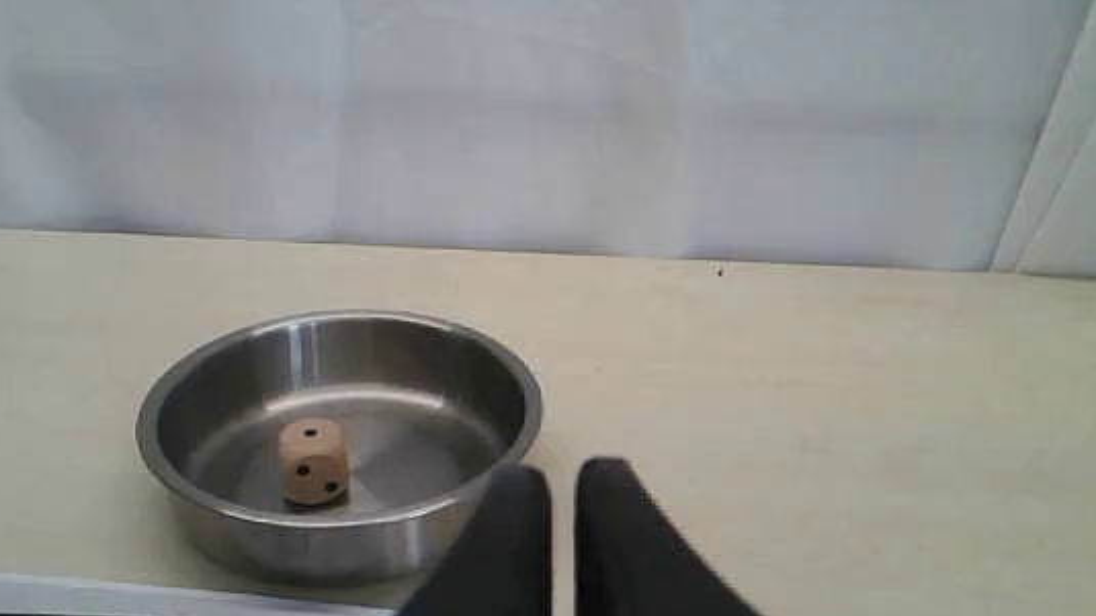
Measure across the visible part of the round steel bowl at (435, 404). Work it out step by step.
Real size ≈ 16.2 cm
Opposite edges: (140, 447), (527, 447)
Size in the image = 527 - 140 = 387 px
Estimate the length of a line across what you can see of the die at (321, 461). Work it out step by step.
Real size ≈ 2.8 cm
Opposite edges: (281, 461), (347, 461)
Size in the image = 347 - 281 = 66 px
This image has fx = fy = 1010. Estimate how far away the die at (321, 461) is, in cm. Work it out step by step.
Depth = focal length · real size / size in the image = 1010 · 2.8 / 66 = 42.8 cm
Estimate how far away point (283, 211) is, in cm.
71.6
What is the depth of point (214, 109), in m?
0.680
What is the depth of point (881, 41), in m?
0.652
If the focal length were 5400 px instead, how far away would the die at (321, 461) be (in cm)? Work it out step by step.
Depth = focal length · real size / size in the image = 5400 · 2.8 / 66 = 229.1 cm
